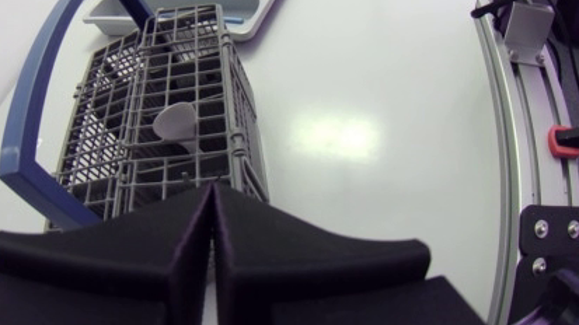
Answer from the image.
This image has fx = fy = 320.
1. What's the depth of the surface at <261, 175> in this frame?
28.0 cm
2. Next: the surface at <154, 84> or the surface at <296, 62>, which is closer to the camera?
The surface at <154, 84>
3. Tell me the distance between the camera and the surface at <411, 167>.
28.6 cm
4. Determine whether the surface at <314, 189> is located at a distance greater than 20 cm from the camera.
Yes
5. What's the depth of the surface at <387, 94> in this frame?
32.8 cm
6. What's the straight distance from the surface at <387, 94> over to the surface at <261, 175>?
16.2 cm
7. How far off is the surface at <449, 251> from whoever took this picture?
24.4 cm
